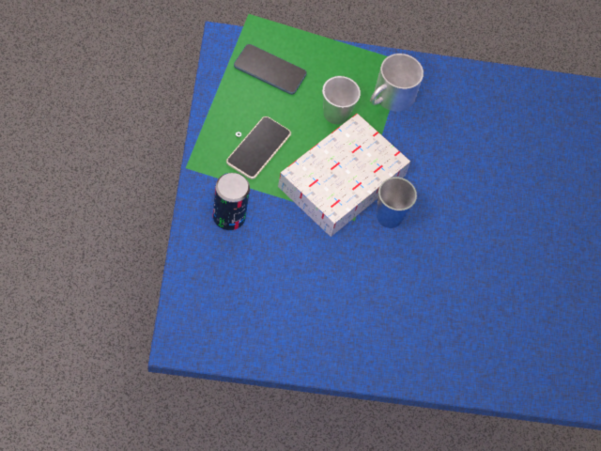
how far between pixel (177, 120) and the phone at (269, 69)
0.70 m
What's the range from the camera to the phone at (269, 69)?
2.67 m
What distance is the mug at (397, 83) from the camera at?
2.69 m
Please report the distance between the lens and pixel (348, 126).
2.56 m
